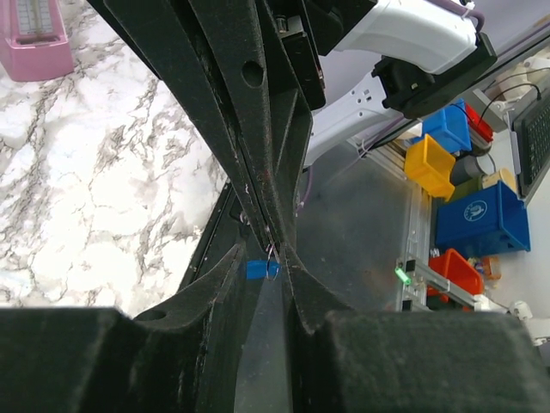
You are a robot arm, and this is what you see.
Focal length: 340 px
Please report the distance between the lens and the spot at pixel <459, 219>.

90.0in

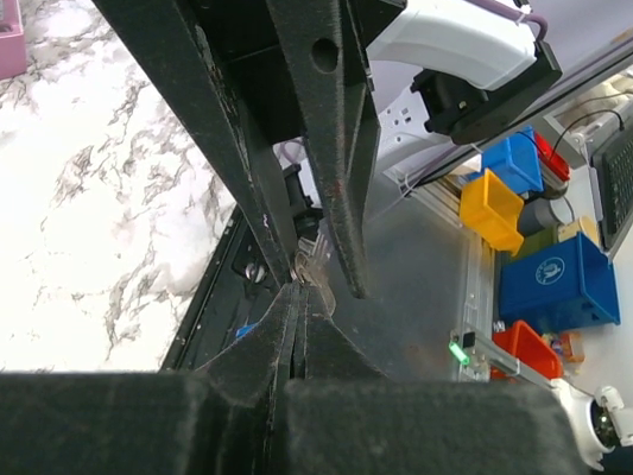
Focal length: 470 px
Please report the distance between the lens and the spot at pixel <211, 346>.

24.1in

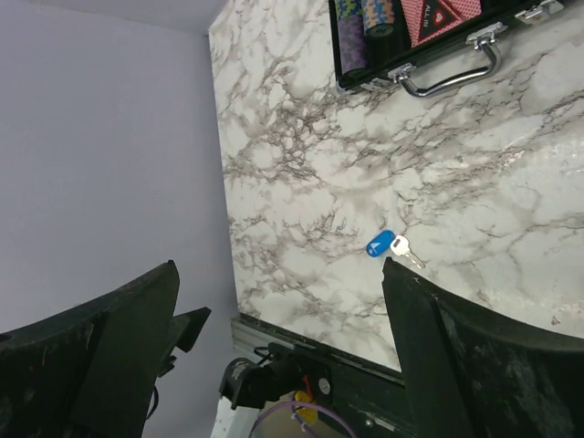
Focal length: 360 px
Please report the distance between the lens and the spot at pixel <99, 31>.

31.2in

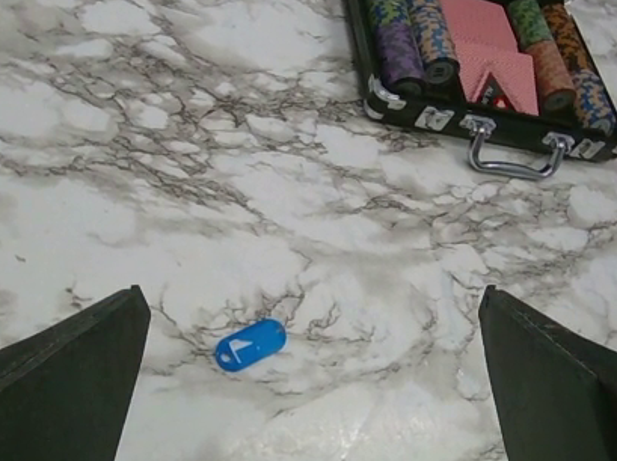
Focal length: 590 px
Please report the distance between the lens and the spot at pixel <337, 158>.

18.9in

